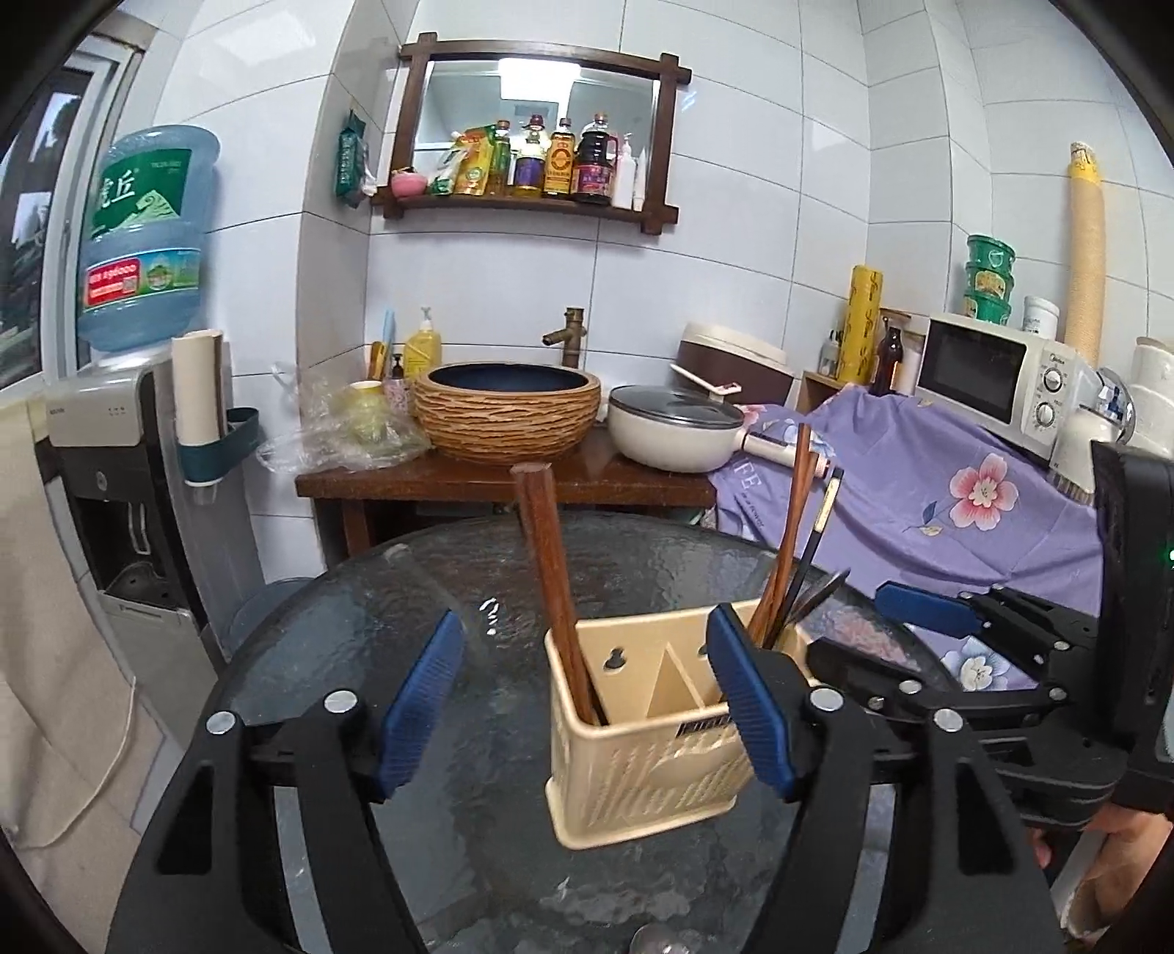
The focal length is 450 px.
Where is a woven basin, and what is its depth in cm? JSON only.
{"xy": [507, 412], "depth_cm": 75.4}
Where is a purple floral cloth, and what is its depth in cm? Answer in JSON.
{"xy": [954, 500], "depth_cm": 69.2}
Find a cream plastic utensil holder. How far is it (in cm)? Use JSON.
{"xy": [646, 742], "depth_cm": 17.9}
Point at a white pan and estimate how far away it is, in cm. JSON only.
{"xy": [676, 434], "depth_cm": 80.4}
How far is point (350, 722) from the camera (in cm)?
7.3
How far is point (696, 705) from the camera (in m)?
0.218
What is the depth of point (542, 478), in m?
0.178
